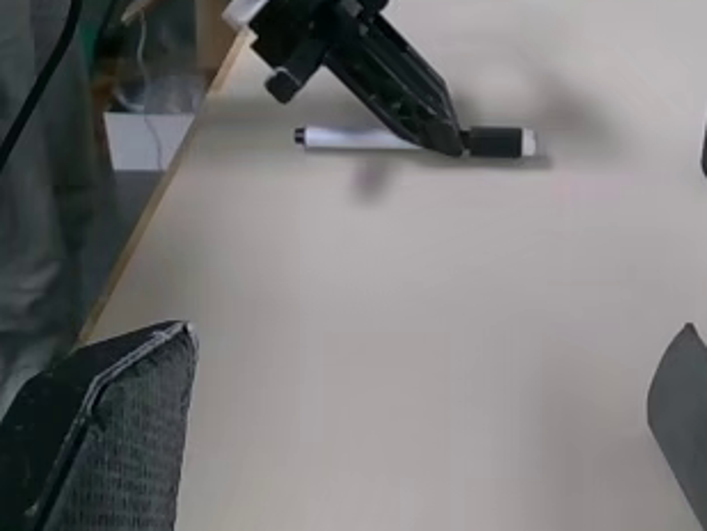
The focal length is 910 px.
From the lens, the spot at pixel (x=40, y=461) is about 2.6 inches away.
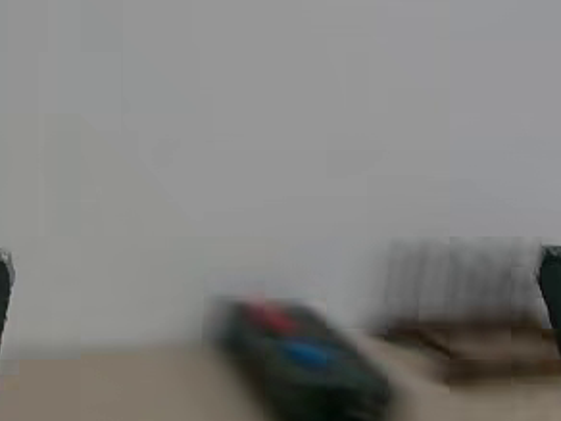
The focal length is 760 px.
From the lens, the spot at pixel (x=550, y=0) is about 30.8 inches away.
